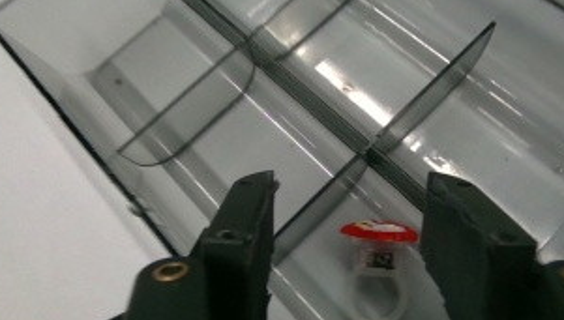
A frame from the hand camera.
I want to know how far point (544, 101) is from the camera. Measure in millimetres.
136 millimetres
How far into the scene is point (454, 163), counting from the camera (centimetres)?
13.6 centimetres
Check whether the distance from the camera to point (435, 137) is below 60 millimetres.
No
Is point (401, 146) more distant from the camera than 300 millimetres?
No
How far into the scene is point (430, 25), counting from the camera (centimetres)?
15.7 centimetres
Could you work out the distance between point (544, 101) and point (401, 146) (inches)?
2.0 inches
